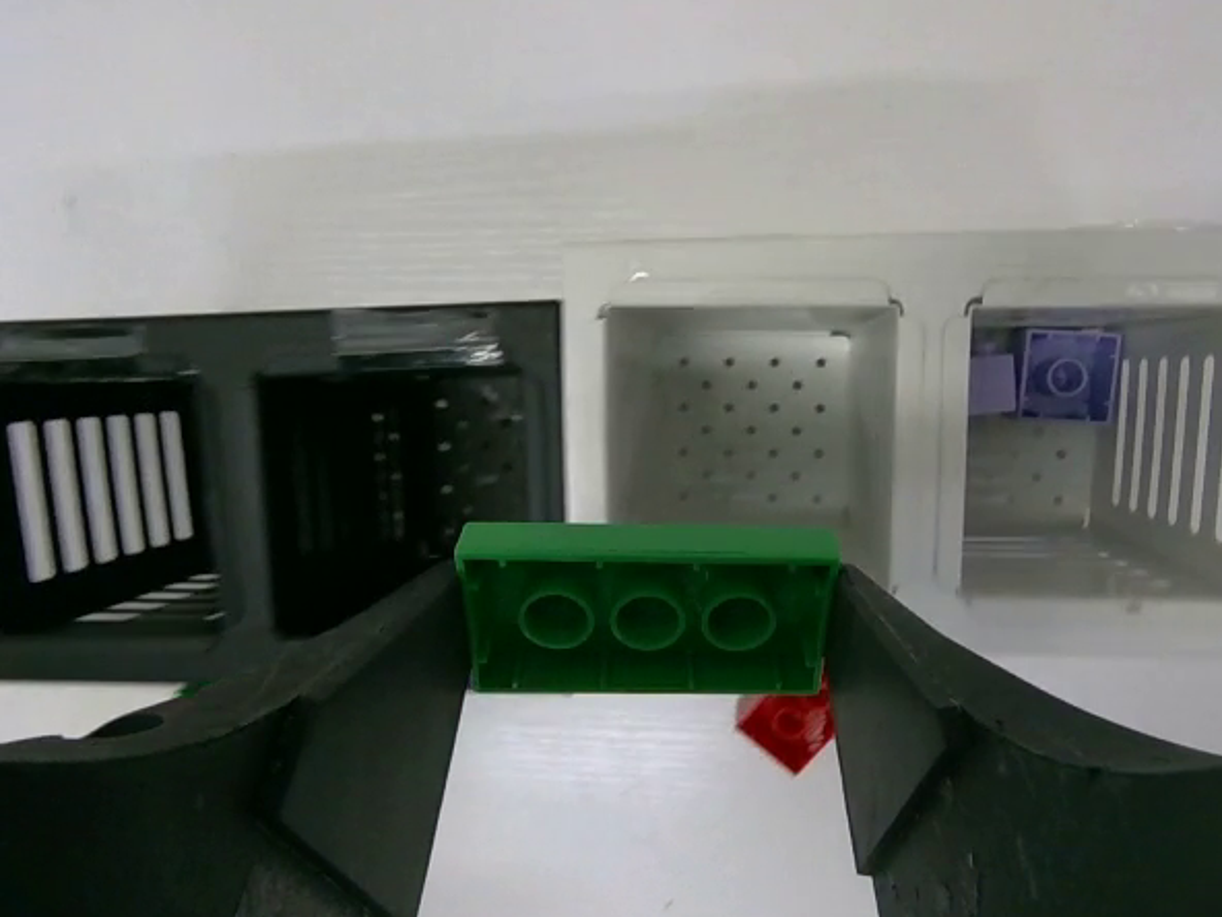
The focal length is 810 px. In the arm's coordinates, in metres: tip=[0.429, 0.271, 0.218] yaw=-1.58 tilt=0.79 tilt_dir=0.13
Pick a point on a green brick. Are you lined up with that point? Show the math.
Green brick: pixel (581, 608)
Spot straight below the gripper: (647, 581)
Error right in the image ≈ -0.010 m
Error up in the image ≈ -0.003 m
Image right, in the arm's axes = (cos(yaw), sin(yaw)) = (cos(-1.58), sin(-1.58)) = (-0.009, -1.000)
Image up, in the arm's axes = (-sin(yaw), cos(yaw)) = (1.000, -0.009)
Move = error right × image right + error up × image up = -0.010 × (-0.009, -1.000) + (-0.003) × (1.000, -0.009) = (-0.003, 0.010) m
New position = tip + move = (0.429, 0.271) + (-0.003, 0.010) = (0.426, 0.281) m
Length of the move = √((-0.003)² + 0.010²) = 0.010 m
Lined up (within 0.02 m)? 0.010 < 0.02, so yes
